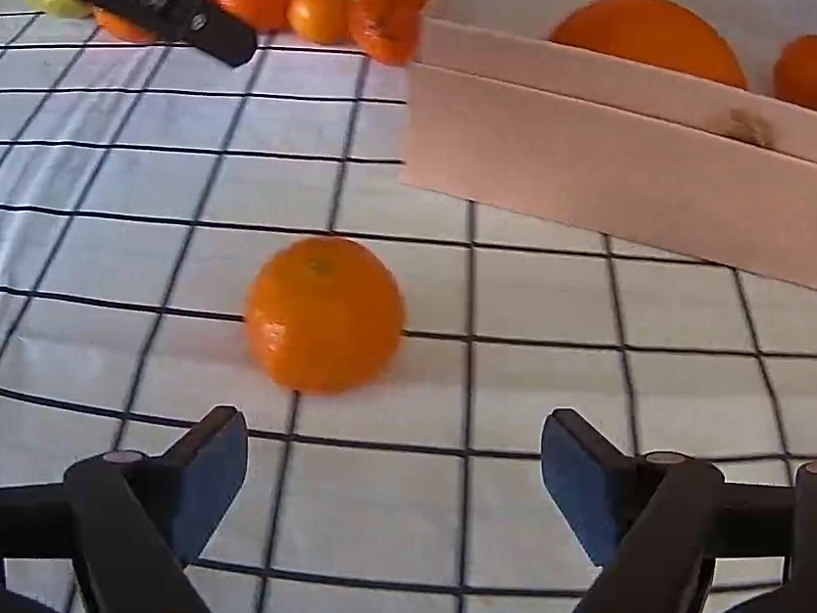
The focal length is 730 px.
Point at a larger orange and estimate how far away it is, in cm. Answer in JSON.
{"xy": [325, 307], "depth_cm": 18.1}
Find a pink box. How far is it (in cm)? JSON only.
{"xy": [521, 121], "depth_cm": 22.8}
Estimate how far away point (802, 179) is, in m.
0.205
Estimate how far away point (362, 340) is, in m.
0.185
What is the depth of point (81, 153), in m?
0.273
